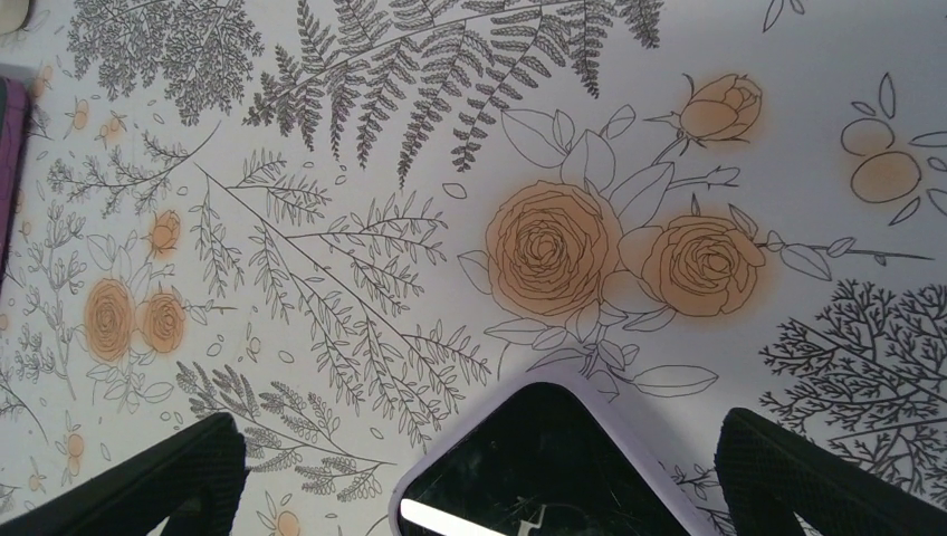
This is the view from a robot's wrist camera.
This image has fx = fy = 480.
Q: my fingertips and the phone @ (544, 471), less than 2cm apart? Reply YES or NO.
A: NO
